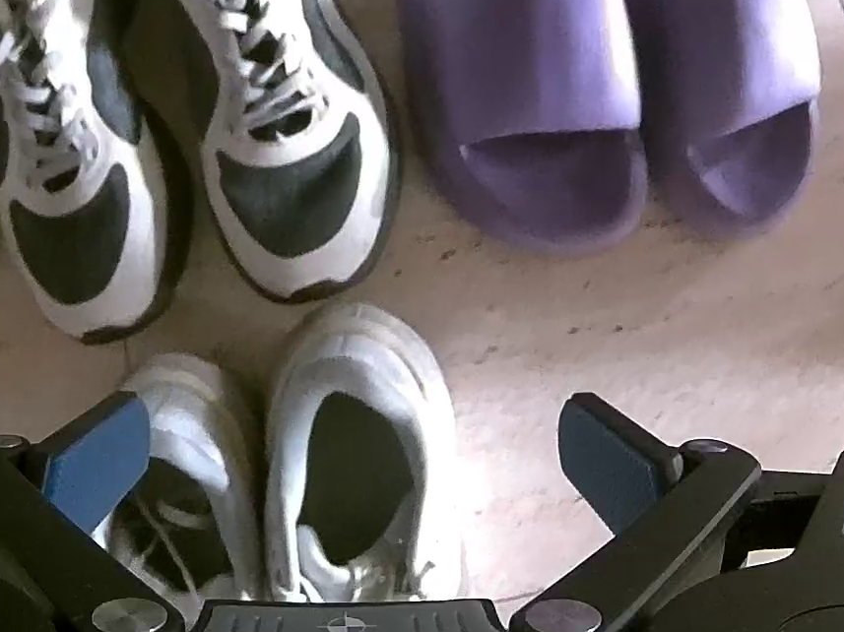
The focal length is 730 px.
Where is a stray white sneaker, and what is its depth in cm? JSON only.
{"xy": [363, 526], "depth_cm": 28.5}
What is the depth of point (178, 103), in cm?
37.7
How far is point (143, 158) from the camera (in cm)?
32.8
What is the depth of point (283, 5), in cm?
30.8
